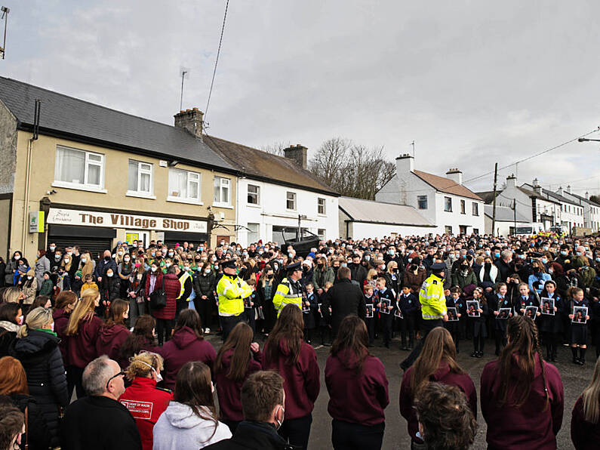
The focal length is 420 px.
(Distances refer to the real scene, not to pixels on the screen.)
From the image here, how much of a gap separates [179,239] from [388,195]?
28.8m

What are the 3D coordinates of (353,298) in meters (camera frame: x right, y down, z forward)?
(1.00, 1.37, 7.79)

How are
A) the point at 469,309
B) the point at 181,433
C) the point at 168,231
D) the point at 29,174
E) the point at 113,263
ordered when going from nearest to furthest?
the point at 181,433 → the point at 469,309 → the point at 113,263 → the point at 29,174 → the point at 168,231

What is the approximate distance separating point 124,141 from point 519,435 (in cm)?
1947

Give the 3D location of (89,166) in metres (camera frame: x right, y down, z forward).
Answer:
(-8.98, -2.50, 17.80)

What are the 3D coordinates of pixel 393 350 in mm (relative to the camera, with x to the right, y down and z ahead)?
(2140, 2873, 9539)

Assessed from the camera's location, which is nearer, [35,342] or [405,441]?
[35,342]

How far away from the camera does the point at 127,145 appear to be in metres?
18.8

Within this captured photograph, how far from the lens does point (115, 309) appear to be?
203 inches

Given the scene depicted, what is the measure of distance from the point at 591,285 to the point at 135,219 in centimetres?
1716

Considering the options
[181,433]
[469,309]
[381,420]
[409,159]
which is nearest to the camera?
[181,433]

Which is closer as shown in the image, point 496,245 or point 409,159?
point 496,245

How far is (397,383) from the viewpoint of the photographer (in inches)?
286

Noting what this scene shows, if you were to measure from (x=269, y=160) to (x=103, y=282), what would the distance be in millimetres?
19475

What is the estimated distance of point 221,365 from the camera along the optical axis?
388 centimetres

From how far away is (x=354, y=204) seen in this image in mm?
36188

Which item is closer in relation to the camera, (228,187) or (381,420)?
(381,420)

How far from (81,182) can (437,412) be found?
18335 mm

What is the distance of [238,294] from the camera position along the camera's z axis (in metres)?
7.62

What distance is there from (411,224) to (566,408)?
3327cm

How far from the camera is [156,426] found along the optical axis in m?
2.84

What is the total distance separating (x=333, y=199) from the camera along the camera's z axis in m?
31.2

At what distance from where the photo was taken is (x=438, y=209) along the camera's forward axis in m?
41.6
